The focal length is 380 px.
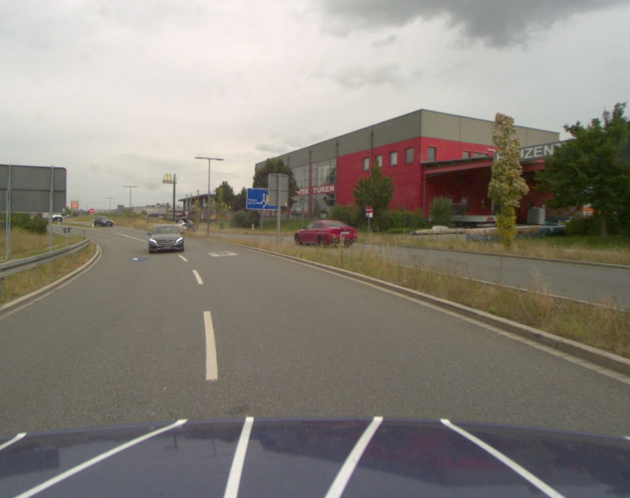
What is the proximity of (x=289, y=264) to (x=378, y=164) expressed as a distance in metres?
25.2

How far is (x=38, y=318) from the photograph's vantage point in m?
6.49

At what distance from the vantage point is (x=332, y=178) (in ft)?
178

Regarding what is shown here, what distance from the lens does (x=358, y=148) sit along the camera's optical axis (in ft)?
154

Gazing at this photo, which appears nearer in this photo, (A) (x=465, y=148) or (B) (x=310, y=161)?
(A) (x=465, y=148)

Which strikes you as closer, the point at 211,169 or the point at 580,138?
the point at 580,138

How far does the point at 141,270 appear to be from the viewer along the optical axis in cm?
1269

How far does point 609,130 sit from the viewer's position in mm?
20145

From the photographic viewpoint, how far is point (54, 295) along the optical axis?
8.74 meters

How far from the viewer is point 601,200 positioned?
20.6 meters

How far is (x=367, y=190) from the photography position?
36.1 m

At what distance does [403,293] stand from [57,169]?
586 inches

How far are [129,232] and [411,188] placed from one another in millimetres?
32631

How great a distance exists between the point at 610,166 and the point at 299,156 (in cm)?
4329

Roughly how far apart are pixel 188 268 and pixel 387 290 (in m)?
7.69

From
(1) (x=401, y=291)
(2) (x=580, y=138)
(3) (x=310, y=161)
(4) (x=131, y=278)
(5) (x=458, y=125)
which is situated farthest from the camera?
(3) (x=310, y=161)

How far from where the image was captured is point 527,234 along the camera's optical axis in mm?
24908

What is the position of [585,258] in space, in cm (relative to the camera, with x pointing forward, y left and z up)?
(1294, -783, -23)

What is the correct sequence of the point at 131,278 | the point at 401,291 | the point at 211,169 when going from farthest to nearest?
the point at 211,169 > the point at 131,278 > the point at 401,291

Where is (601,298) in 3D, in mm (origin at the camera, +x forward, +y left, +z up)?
(8631, -5476, -940)

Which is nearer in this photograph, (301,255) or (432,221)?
(301,255)

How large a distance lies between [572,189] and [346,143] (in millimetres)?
31240

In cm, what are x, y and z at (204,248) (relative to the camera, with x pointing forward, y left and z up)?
(2127, 651, -1)
